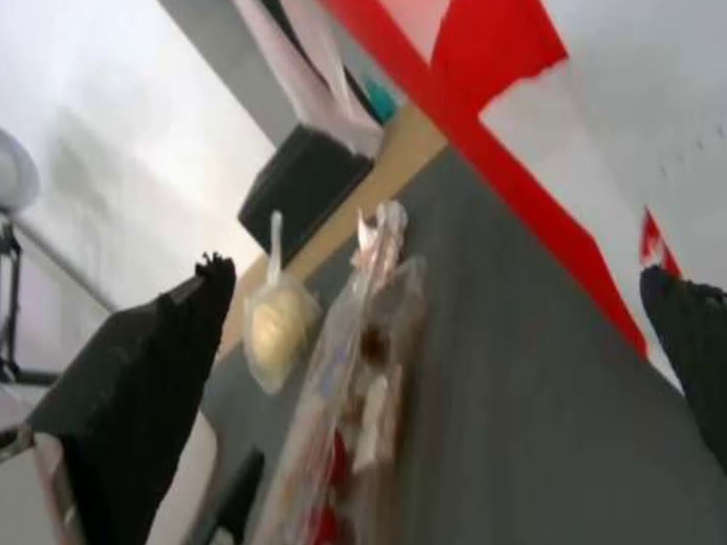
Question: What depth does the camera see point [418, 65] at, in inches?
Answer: ~6.2 inches.

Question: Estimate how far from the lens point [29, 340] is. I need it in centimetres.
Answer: ~120.1 centimetres.

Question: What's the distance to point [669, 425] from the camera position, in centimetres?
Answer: ~19.6 centimetres.

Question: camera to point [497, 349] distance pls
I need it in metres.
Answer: ~0.305 metres.

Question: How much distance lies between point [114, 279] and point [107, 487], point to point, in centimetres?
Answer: ~114.5 centimetres.

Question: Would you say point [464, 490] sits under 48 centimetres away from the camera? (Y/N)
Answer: Y.

